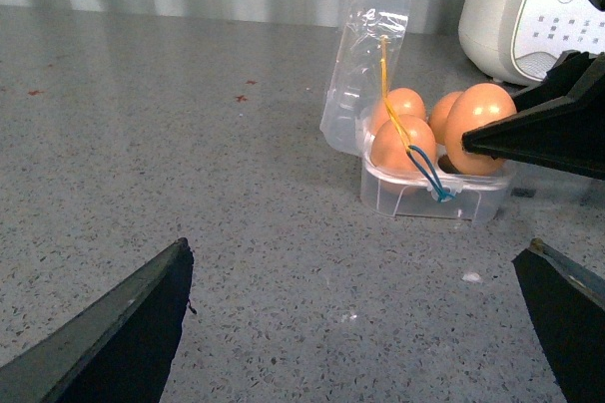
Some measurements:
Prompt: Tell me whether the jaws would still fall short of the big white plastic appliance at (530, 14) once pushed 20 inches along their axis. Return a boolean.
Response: False

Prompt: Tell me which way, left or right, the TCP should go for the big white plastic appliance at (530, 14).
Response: Right

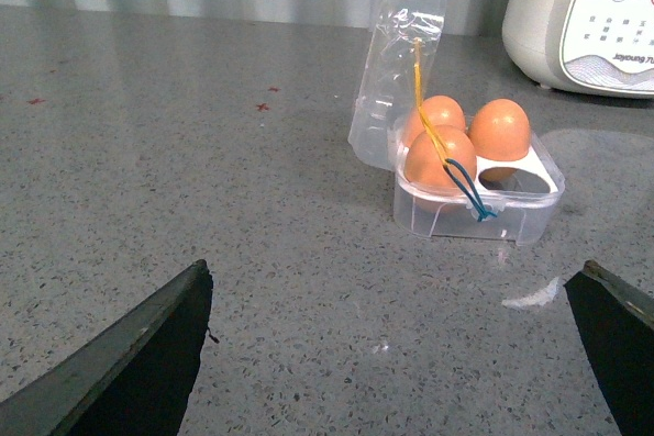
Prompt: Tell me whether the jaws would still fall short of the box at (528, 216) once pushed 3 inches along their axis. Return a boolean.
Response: True

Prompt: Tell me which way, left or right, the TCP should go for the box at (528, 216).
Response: Right

